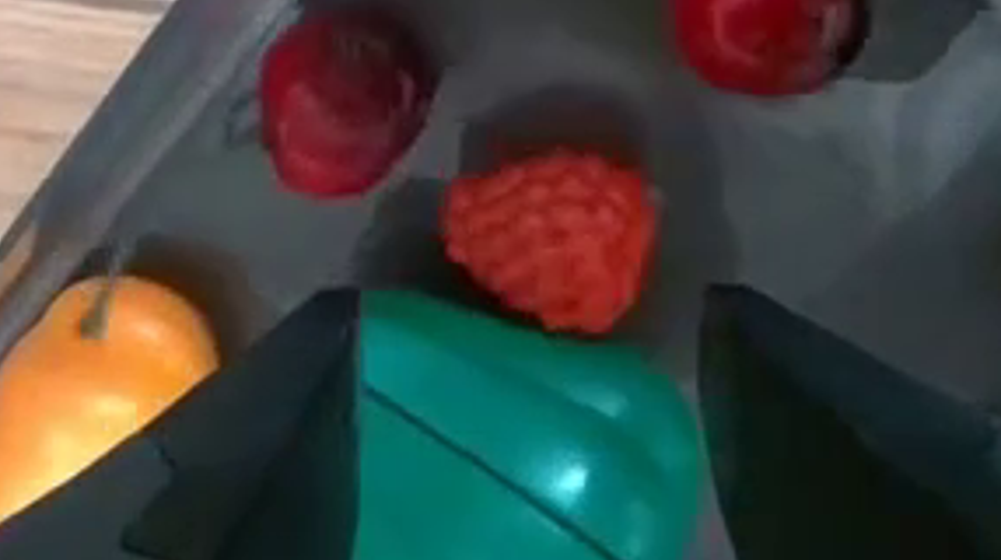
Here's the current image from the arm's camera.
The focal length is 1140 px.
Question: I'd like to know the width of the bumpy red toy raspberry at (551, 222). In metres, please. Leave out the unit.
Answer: 0.026

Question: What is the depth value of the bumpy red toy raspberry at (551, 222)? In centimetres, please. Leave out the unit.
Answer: 13.8

